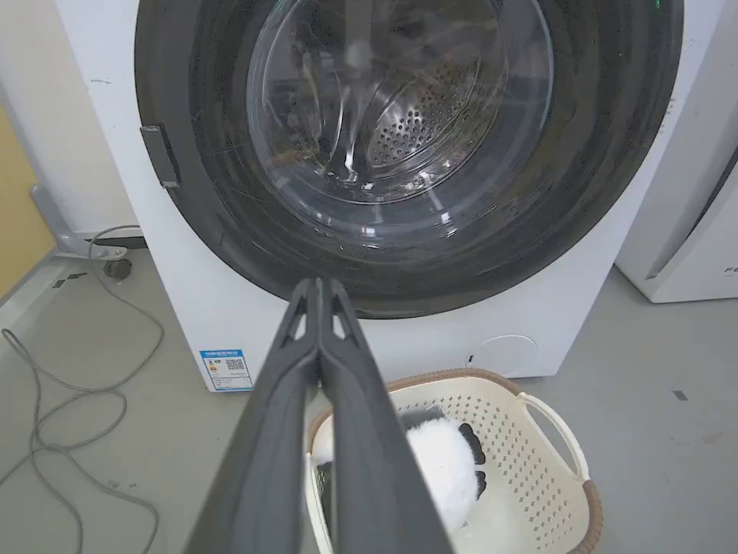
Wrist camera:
Is the fluffy white toy at pixel <443, 470> nearer to the point the photo was taken from than the point at pixel <104, 99>?
no
Determine the distance from the floor at pixel <686, 461> to the door at pixel <400, 115>. Report lengths in centimetres.
66.5
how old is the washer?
can't tell from a photo
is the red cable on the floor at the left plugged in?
The cable on the left is grey, not red, and no plug is visible.
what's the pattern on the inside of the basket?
It's covered in rows of small holes.
